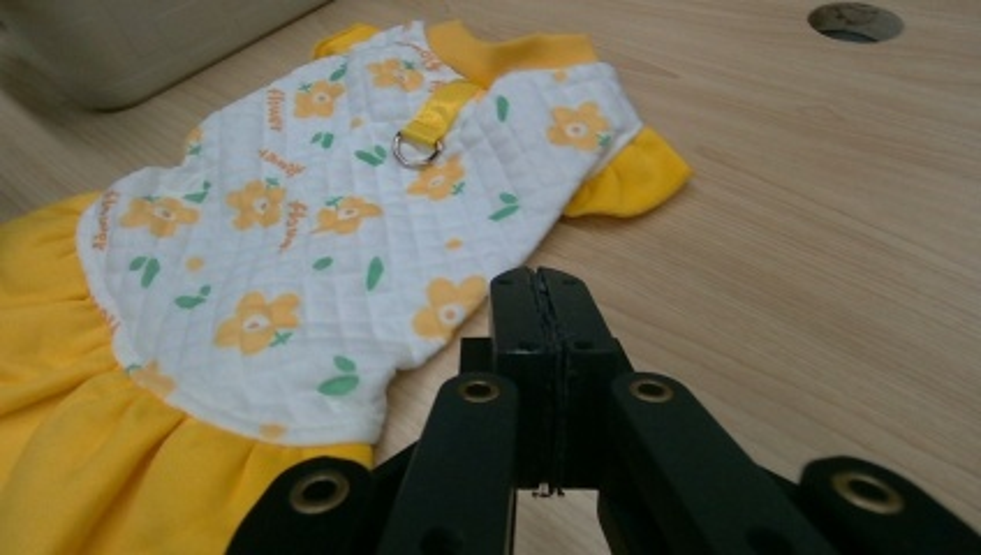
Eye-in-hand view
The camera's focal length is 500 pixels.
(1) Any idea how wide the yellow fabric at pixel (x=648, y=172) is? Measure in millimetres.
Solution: 26
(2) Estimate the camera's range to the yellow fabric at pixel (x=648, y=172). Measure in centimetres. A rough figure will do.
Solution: 22
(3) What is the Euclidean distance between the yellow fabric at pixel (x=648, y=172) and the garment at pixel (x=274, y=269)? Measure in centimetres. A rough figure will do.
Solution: 16
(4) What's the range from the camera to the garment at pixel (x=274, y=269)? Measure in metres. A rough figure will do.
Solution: 0.20
